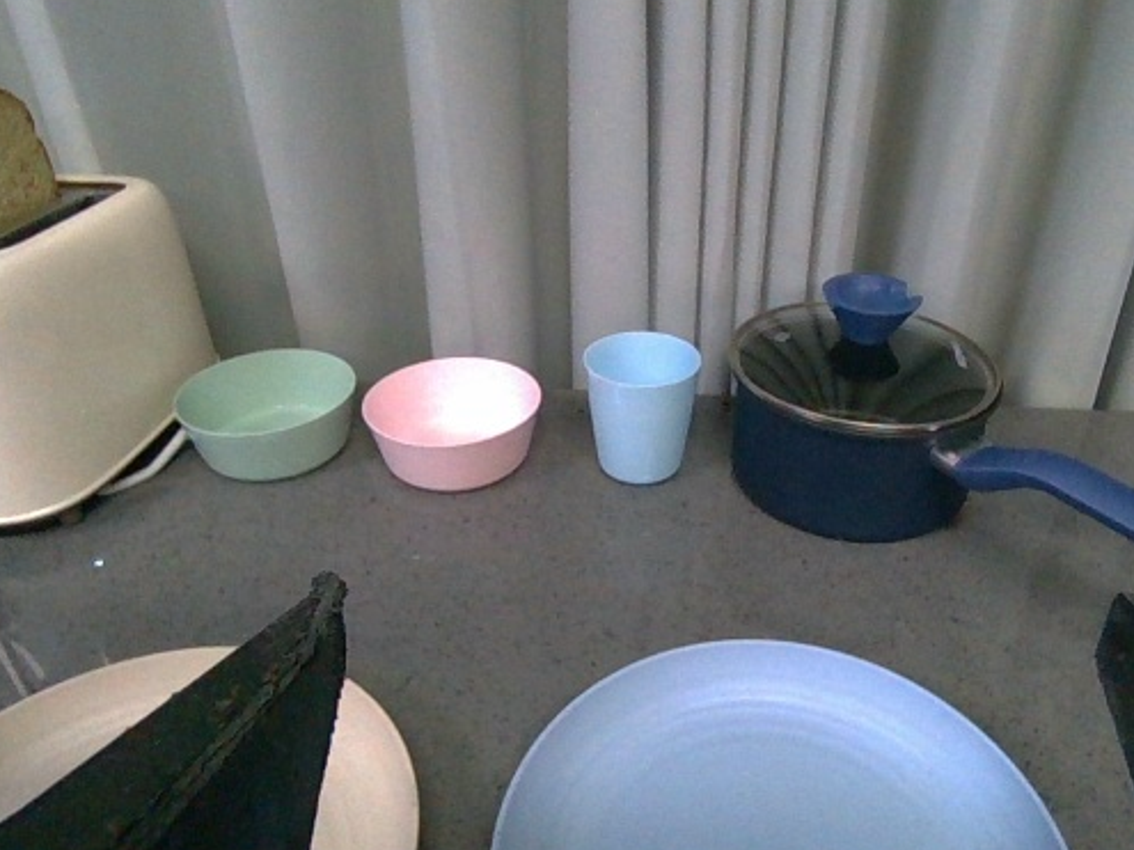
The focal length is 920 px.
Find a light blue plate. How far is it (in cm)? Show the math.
Location: (738, 793)
Endpoints: (505, 797), (1038, 797)
Size in pixels = 1038 − 505 = 533 px
Real size ≈ 21.8 cm
Depth = focal length × real size ÷ size in pixels = 920 × 21.8 ÷ 533 = 37.6 cm
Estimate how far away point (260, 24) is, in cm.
57.0
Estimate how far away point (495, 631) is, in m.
0.484
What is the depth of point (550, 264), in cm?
68.4
